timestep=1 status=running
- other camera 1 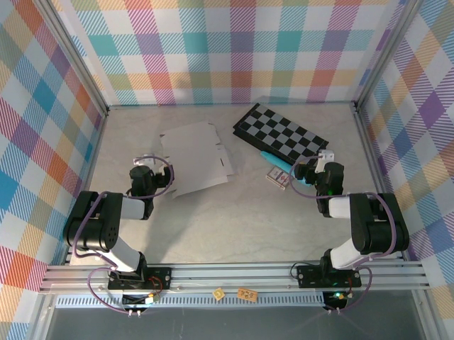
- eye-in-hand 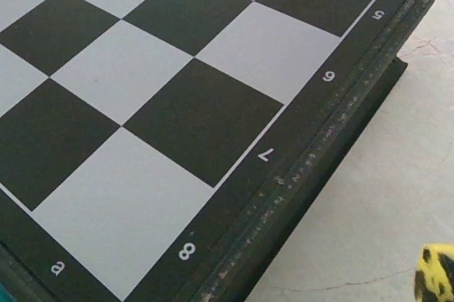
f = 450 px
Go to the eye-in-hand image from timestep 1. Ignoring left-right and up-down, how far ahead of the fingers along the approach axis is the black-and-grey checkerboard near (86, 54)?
About 4.0 inches.
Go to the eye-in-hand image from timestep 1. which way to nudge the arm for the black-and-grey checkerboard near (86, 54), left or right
Left.
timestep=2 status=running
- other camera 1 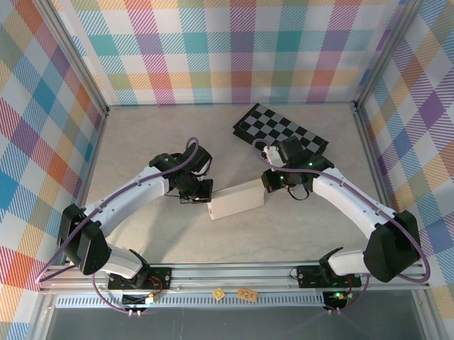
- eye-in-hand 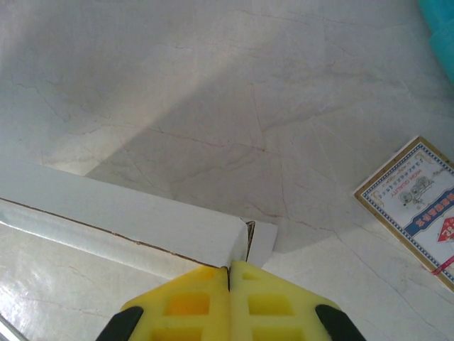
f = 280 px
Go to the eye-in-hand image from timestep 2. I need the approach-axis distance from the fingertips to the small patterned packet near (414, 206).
About 3.4 inches.
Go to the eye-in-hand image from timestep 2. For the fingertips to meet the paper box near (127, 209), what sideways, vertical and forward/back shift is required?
1.5 inches to the left / 0.5 inches up / 0.9 inches forward.
